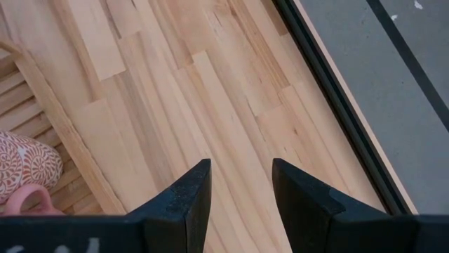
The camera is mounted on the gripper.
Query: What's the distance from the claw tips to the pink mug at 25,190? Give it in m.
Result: 0.252 m
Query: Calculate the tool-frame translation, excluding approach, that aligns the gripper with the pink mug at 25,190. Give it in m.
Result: left: 0.215 m, down: 0.086 m
